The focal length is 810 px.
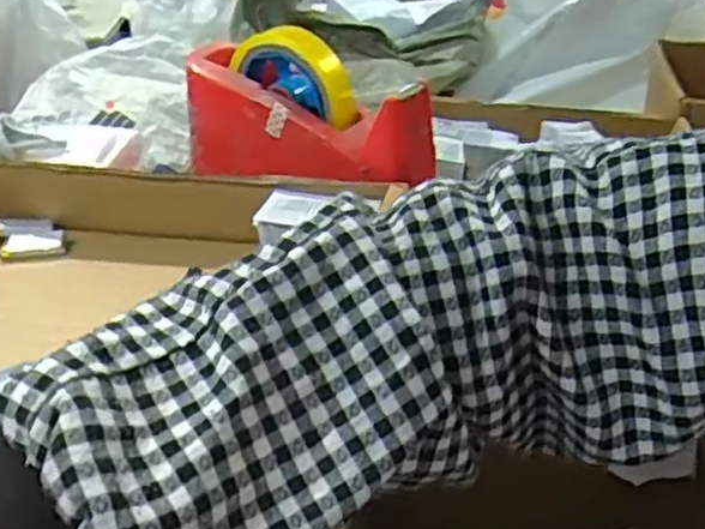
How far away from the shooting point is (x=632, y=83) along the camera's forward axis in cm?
144.8

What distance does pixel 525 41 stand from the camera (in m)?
1.479

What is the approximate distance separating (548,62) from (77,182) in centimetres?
110.5

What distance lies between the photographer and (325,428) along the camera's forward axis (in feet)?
0.770

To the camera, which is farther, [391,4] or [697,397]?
[391,4]

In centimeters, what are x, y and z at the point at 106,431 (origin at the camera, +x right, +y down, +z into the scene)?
(-6.4, 4.3, 21.2)

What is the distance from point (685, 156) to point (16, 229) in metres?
0.467

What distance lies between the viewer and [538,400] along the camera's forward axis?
0.939 feet

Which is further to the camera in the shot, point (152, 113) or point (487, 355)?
point (152, 113)

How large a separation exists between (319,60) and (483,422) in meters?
0.367

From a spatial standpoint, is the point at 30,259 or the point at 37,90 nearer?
the point at 30,259

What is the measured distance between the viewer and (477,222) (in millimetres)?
259

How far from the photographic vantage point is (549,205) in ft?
0.884

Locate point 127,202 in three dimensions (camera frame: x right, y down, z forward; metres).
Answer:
(-0.155, -0.043, 0.572)

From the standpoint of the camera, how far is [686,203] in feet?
0.801

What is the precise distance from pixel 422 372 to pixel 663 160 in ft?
0.344

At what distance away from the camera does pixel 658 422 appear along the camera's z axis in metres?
0.263

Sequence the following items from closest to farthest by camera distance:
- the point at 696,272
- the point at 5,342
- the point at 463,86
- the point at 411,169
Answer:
the point at 696,272 → the point at 5,342 → the point at 411,169 → the point at 463,86

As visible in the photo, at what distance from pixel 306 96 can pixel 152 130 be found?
2.716 feet

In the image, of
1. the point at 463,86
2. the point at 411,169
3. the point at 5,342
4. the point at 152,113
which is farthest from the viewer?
the point at 463,86

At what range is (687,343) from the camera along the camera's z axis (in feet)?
0.803

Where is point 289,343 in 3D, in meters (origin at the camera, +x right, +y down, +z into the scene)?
(-0.019, 0.024, 0.243)

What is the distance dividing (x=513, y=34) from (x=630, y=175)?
51.32 inches
